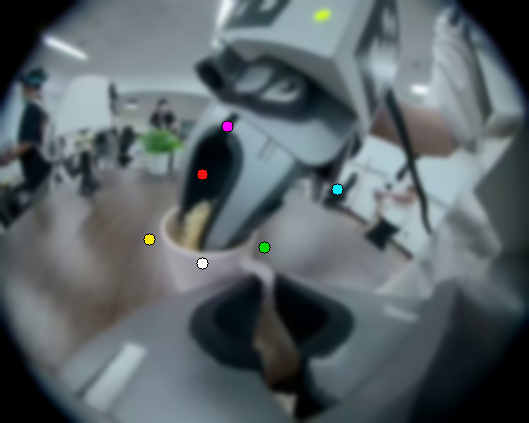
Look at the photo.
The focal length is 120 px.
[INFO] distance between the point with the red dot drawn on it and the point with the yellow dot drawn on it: 7 in
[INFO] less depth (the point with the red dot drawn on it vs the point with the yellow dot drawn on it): The point with the red dot drawn on it
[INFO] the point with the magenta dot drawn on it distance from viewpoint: 3 in
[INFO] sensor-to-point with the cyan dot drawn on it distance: 121 in
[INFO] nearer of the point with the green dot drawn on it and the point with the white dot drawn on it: The point with the white dot drawn on it
